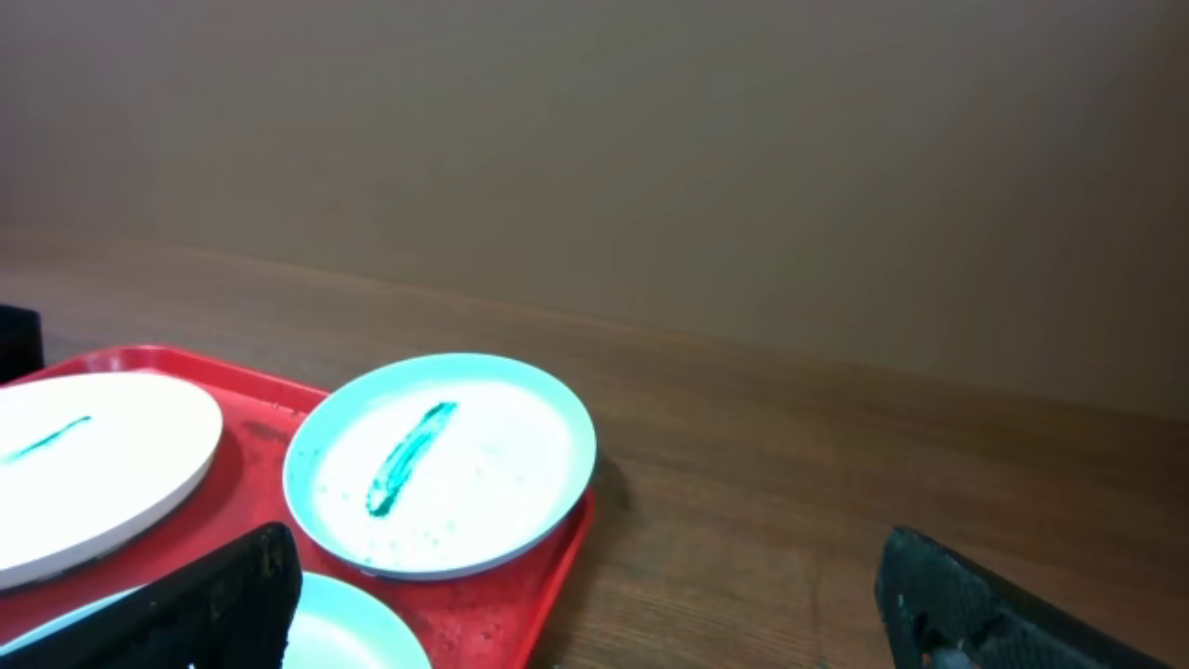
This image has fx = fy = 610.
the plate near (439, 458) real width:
0.179 m
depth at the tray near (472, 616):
0.292 m
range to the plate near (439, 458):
0.382 m
